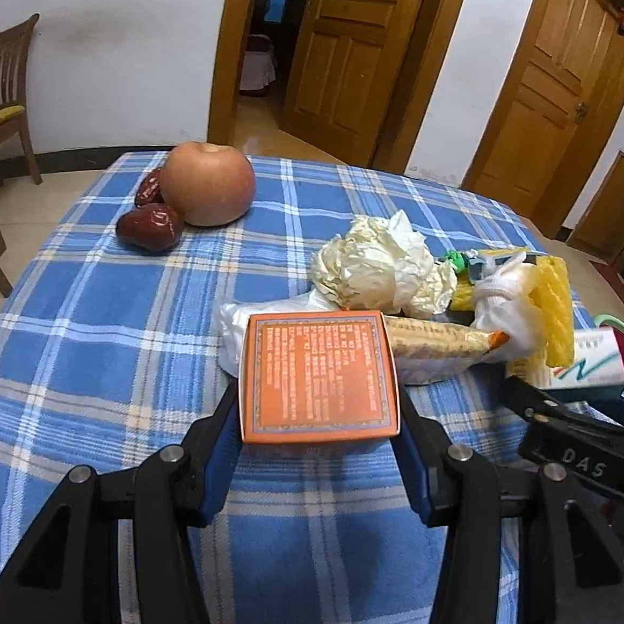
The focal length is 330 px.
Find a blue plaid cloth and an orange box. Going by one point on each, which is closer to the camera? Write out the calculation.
Blue plaid cloth: at (96, 368), depth: about 14.7 cm
Orange box: at (317, 375), depth: about 10.2 cm
Depths: 10.2 < 14.7
Answer: orange box
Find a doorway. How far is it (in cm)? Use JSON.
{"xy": [552, 166], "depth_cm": 174.1}
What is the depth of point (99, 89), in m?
1.015
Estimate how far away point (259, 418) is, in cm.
9.2
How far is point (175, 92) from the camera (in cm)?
113.5
